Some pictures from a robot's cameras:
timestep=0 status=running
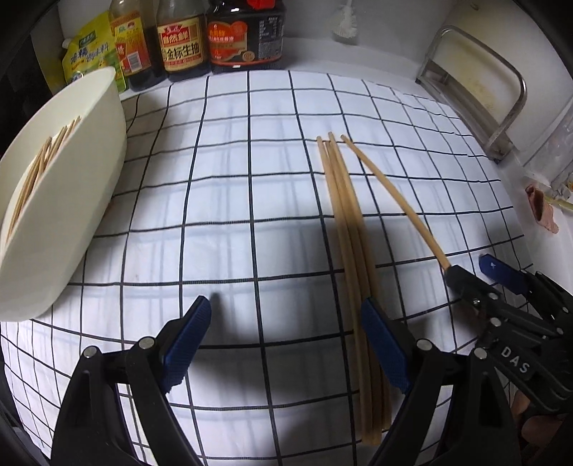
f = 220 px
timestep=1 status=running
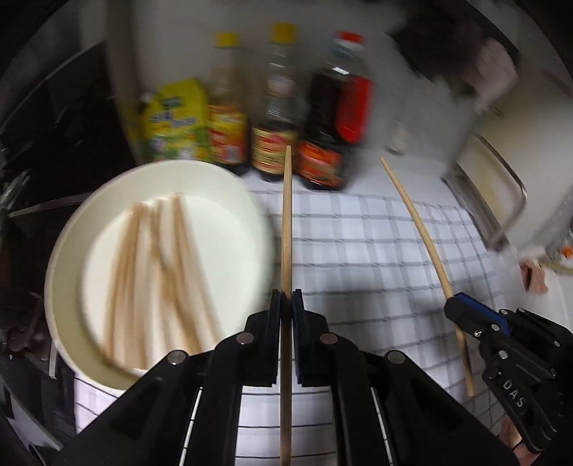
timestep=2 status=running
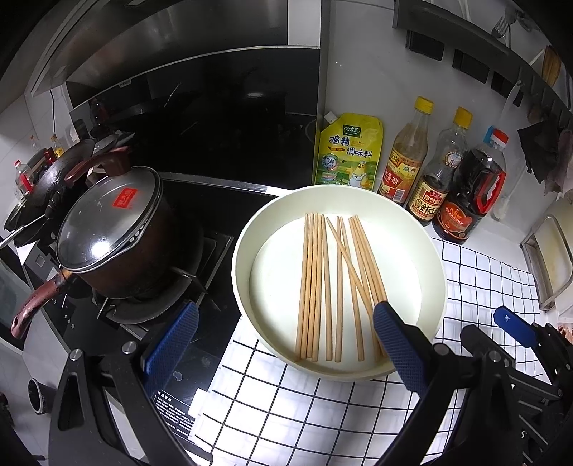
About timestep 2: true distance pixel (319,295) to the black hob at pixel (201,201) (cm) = 32.3
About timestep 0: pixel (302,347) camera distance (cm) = 11.5
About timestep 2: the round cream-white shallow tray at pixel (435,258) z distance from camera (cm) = 26.5
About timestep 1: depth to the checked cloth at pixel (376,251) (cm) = 29.8
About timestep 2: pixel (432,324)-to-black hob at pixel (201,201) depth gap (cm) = 23.2
